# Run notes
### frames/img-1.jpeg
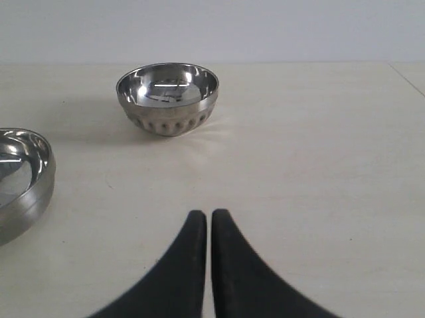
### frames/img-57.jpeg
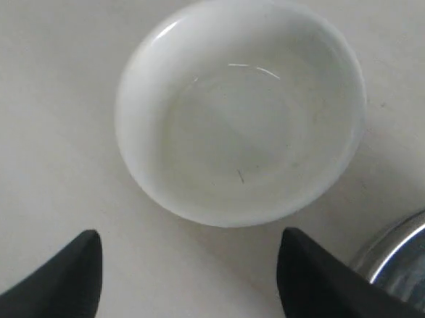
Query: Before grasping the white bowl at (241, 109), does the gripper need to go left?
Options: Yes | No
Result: No
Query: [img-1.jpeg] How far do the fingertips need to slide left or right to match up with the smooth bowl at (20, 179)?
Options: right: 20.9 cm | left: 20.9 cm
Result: left: 20.9 cm
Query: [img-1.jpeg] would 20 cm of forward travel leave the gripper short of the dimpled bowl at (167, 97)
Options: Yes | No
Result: Yes
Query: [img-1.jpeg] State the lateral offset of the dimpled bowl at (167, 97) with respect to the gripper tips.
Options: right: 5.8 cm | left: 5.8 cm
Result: left: 5.8 cm
